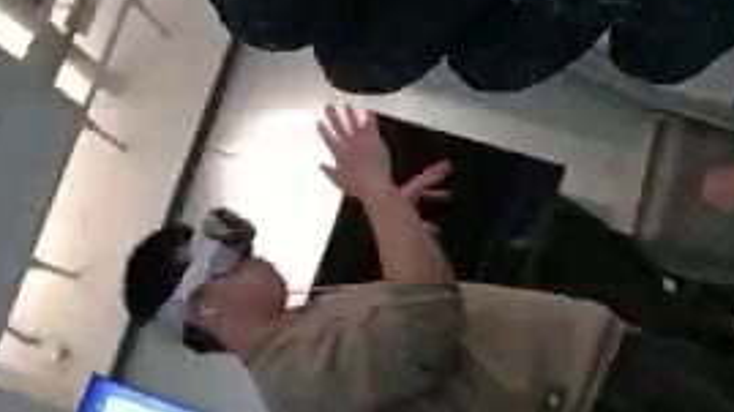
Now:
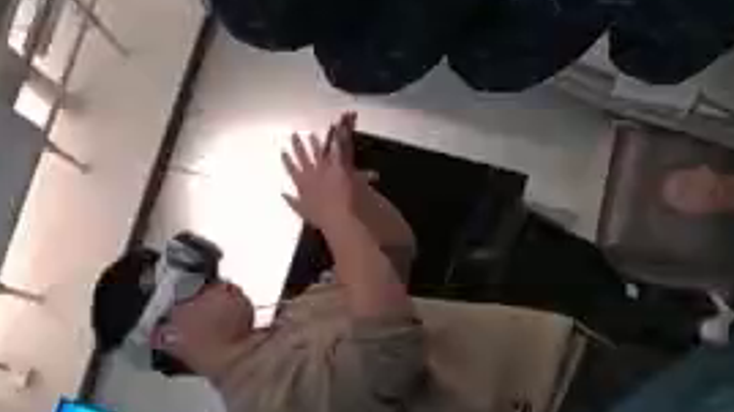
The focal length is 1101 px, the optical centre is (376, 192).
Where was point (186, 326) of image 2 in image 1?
[221, 300]
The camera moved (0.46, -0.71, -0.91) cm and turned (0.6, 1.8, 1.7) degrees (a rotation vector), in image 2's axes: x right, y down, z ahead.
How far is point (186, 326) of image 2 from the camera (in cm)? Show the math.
Match in image 1: (221, 300)
Lens distortion: small
Without the rotation = (221, 300) rotated by (-0.6, -1.8, -1.7) degrees = (189, 317)
Disparity in y = 317 - 326 = -9 px, too small to triangulate
Depth ≈ 155.4 cm
